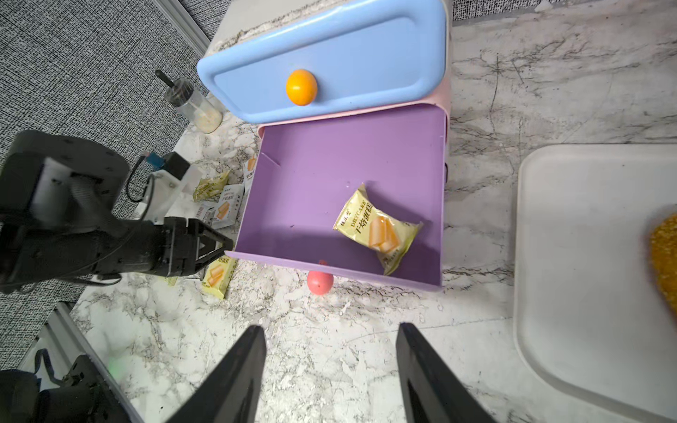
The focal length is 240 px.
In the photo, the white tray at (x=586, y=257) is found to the right of the gripper.
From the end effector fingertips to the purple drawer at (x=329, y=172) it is eight inches.
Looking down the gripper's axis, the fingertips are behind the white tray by five inches.
